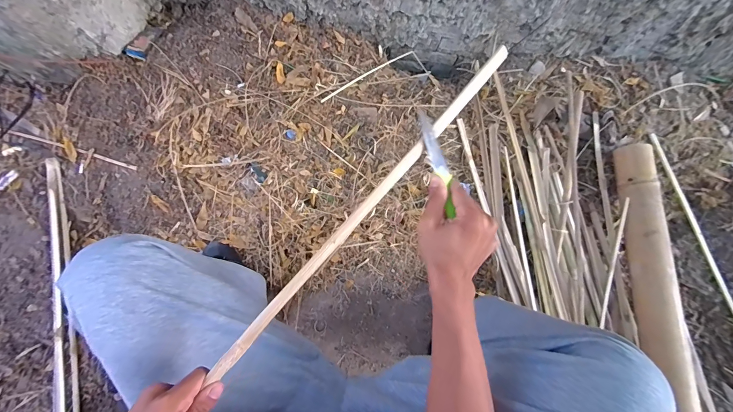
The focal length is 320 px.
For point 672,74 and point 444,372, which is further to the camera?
point 672,74

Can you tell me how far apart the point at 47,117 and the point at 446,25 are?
3.604ft

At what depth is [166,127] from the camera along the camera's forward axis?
832 millimetres

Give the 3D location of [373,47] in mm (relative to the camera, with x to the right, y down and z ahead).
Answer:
(21, -470, 942)

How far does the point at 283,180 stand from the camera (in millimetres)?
856

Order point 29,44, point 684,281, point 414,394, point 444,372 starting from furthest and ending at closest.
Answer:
point 684,281 → point 29,44 → point 414,394 → point 444,372

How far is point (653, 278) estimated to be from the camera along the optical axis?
723mm

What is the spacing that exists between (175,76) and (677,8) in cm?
121.9

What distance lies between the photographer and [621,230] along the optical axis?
0.79m

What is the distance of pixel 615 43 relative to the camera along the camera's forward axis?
0.84 meters

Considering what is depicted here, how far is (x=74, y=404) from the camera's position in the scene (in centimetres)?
73.1

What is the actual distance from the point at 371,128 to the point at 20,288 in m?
0.98

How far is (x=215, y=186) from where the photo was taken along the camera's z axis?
2.757 feet

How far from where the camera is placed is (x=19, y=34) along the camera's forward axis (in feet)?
2.34

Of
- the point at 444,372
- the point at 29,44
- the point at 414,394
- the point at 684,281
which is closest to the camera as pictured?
the point at 444,372

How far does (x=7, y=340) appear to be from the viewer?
757 millimetres

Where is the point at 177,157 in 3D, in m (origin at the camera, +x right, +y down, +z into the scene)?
(-0.491, -0.126, 0.826)

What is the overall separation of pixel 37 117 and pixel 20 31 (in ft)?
0.79

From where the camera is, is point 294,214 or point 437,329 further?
point 294,214

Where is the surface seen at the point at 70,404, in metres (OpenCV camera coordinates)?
(-0.681, 0.457, 0.731)

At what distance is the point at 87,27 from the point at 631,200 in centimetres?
135.3

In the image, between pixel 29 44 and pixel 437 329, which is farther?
pixel 29 44

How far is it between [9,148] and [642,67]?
1.74m
